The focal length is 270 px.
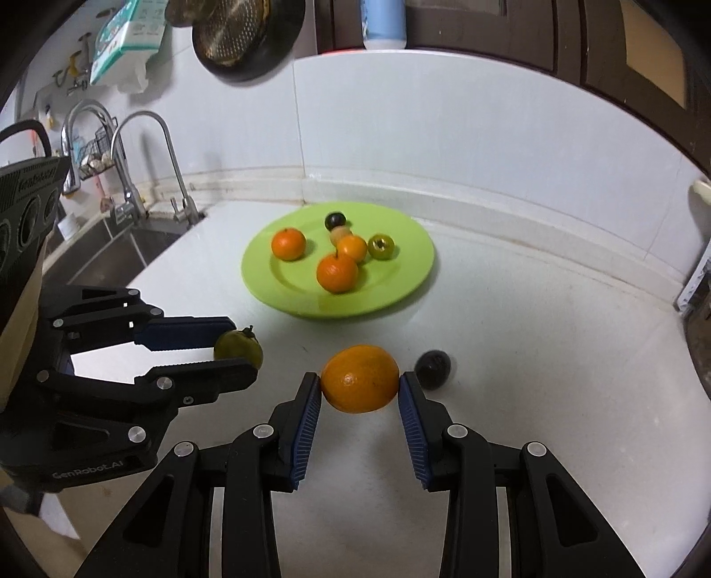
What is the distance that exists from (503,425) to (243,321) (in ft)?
0.813

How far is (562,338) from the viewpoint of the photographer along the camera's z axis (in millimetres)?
221

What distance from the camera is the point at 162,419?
3.03 inches

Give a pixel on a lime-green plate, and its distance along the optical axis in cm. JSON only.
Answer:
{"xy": [400, 231], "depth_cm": 32.6}

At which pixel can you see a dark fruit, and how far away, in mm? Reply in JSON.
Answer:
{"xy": [433, 363], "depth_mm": 186}

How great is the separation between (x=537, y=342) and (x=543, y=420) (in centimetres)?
8.1

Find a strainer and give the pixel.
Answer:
(231, 31)

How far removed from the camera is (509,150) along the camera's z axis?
267mm

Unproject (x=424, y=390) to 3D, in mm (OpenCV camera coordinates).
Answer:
(49, 64, 197)

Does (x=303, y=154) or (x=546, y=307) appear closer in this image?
(x=546, y=307)

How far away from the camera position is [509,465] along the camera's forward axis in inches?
2.37

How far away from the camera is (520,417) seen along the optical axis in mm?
173

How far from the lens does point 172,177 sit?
506 millimetres

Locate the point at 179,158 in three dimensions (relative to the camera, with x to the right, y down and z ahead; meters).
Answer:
(-0.410, -0.335, 0.458)

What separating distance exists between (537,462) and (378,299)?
7.77 inches

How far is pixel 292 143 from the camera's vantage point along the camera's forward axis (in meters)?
0.370

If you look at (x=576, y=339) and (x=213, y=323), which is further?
(x=576, y=339)

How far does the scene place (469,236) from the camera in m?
0.344

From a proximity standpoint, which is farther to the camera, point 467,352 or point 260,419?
point 467,352

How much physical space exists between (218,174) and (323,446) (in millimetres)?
533
